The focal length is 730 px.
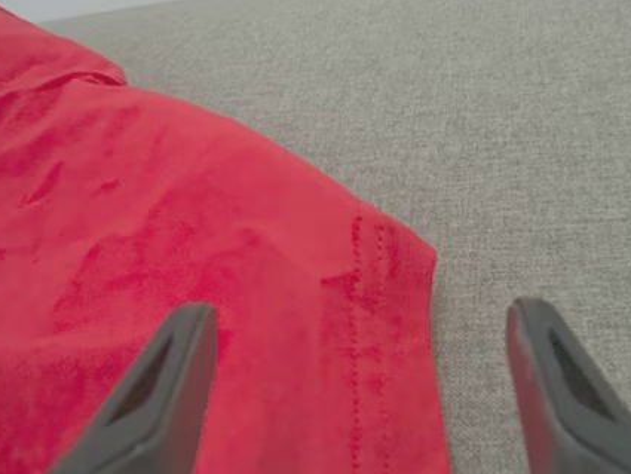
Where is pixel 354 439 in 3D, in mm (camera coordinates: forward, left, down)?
(134, -7, 38)

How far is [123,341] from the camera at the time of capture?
0.168 metres

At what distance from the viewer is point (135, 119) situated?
0.221 metres

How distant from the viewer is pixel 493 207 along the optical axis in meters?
0.196

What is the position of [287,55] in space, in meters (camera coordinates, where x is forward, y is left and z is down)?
(0.304, 0.011, -0.073)

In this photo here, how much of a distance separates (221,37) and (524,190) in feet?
0.626

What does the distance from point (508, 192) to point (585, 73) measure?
6.8cm

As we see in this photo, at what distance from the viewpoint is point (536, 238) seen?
18.3 cm

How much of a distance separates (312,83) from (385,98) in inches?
1.35

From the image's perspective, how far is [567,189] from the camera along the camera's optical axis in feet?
0.637

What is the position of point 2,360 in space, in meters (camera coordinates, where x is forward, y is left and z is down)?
(0.168, 0.070, 0.028)

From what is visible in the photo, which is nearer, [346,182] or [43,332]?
[43,332]

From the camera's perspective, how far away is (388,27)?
0.305 meters

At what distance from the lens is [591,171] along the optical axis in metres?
0.197

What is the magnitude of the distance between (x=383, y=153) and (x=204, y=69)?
11.6 cm

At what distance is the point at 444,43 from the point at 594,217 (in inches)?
4.72

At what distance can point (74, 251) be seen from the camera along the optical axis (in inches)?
8.11

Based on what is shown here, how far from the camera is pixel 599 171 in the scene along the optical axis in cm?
19.7

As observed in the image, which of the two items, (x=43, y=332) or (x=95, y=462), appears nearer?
(x=95, y=462)

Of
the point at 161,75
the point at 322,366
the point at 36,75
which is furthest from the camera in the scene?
the point at 161,75

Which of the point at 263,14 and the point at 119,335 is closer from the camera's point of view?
the point at 119,335

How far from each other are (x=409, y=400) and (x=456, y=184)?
0.084m

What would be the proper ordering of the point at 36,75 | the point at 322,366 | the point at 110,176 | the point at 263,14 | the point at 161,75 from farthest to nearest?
1. the point at 263,14
2. the point at 161,75
3. the point at 36,75
4. the point at 110,176
5. the point at 322,366
